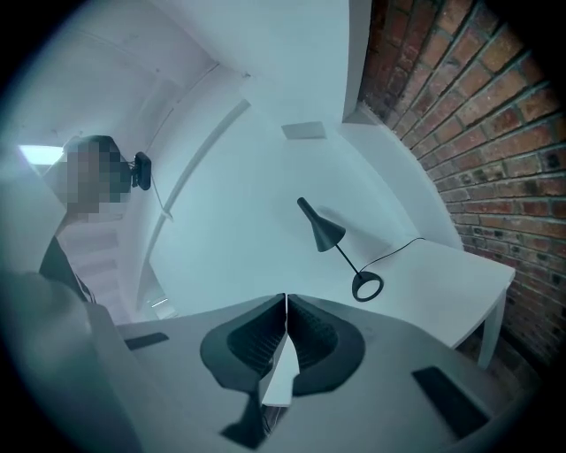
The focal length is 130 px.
How much farther than pixel [290, 148] is pixel [211, 208] from the camera, in cm? A rough figure will do.
Answer:
18
Which one is less deep in the scene, pixel [312, 249] or pixel [305, 121]?
Answer:
pixel [305, 121]
Give me the range from the camera to pixel [401, 252]. Measure in cm. A rough figure will do.
Answer:
48
Check if pixel [184, 148] is closer to camera than pixel [353, 192]. Yes or no?
Answer:
No
